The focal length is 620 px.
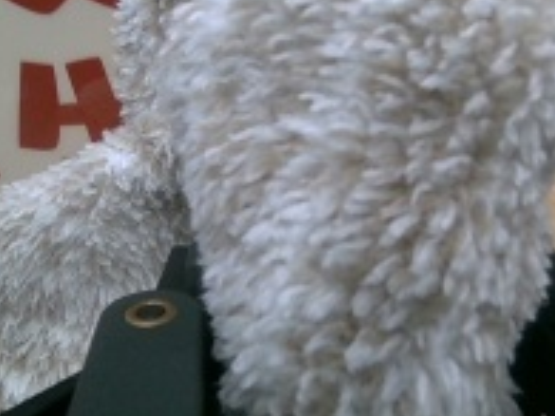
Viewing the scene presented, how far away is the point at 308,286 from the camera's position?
0.07m

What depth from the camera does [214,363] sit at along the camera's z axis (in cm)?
7.4

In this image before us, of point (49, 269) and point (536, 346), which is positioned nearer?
point (536, 346)

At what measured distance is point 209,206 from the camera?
0.247 feet

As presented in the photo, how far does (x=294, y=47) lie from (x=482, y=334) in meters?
0.04

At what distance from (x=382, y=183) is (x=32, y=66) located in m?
0.09

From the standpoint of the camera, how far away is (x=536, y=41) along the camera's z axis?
0.07 metres

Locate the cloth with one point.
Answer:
(379, 169)

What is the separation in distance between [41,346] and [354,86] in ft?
0.23

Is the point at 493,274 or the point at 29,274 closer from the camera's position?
the point at 493,274

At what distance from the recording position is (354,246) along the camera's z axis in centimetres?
6.8

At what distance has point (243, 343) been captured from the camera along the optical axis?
0.07 metres

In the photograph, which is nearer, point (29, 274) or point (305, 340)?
point (305, 340)

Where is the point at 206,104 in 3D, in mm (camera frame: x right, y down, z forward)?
(-9, -13, 75)

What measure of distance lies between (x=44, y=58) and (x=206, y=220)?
0.07 metres

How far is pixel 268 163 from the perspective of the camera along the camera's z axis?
72 mm

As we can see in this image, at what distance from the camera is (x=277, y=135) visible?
0.237ft

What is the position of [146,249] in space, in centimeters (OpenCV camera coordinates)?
(-2.2, 0.7, 10.6)
